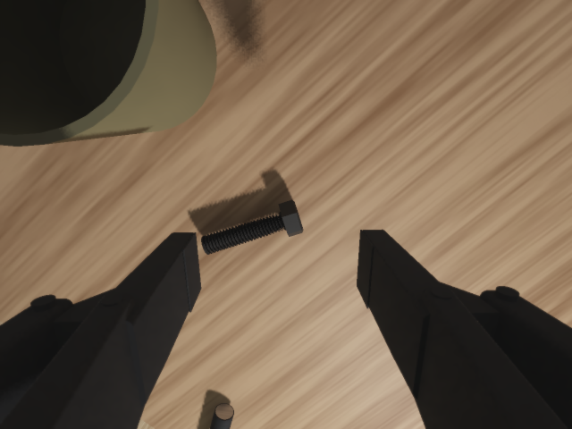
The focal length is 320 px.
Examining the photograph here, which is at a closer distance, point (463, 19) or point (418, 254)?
point (463, 19)

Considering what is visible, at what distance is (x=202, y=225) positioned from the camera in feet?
0.640

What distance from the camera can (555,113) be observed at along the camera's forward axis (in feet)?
0.623

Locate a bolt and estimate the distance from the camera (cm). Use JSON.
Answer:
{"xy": [255, 229], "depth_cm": 18.5}

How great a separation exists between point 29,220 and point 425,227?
242 millimetres

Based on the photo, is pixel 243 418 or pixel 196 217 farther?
pixel 243 418

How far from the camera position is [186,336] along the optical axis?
0.711 ft

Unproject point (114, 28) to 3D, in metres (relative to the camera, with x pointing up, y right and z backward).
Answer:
(0.093, -0.085, -0.158)

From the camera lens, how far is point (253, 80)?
6.82 inches

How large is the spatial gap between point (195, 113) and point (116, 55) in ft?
0.151

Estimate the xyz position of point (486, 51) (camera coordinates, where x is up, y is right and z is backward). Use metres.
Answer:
(0.091, 0.112, -0.177)

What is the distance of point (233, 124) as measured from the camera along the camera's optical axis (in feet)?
0.588

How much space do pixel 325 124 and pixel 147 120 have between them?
0.331 feet

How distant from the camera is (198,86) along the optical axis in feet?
0.470

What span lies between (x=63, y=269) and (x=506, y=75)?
0.945 ft

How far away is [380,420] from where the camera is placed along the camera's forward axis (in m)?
0.251

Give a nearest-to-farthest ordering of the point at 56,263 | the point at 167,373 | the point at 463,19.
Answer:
the point at 463,19, the point at 56,263, the point at 167,373

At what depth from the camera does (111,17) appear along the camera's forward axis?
157 millimetres
